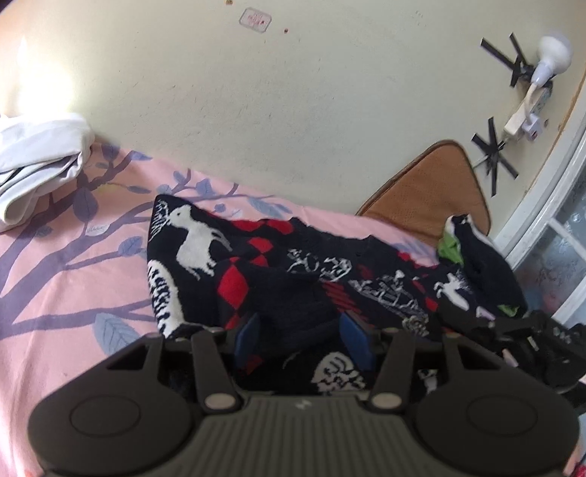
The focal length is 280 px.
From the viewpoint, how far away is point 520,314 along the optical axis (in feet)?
1.239

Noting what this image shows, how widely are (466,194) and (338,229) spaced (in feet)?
1.017

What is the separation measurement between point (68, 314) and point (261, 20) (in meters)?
0.336

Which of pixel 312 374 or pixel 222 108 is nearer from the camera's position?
pixel 312 374

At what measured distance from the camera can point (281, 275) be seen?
0.190 meters

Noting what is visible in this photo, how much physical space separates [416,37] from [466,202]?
1.118 feet

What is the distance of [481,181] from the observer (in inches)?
19.28

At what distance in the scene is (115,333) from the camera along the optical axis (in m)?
0.132

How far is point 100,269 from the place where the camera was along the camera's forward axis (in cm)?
16.2

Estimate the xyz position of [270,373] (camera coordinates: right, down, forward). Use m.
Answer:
(-0.013, 0.075, 0.146)

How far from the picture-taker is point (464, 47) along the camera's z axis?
309mm

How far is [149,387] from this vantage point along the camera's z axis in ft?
0.200

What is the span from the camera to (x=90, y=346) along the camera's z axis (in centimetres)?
11.7

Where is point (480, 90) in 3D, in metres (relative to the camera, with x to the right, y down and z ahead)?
(0.322, -0.264, 0.361)

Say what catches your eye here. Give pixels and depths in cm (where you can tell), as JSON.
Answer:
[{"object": "pink bedsheet", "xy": [62, 279], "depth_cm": 13.7}, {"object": "dark sweater", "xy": [281, 264]}]

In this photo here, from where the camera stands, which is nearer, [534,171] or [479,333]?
[479,333]

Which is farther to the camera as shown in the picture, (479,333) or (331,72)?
(331,72)

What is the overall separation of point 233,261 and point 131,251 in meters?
0.087
